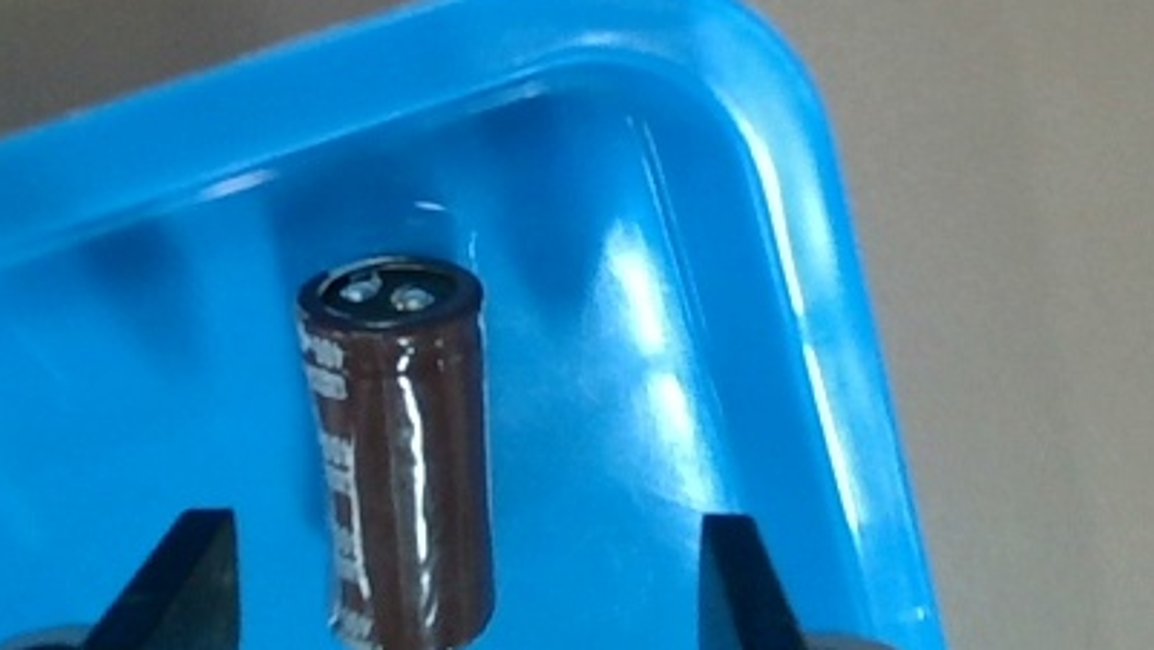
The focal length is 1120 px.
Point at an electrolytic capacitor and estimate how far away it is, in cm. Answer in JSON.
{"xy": [392, 444], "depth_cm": 17.0}
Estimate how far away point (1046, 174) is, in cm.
19.9
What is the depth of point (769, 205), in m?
0.161
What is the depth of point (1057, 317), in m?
0.209
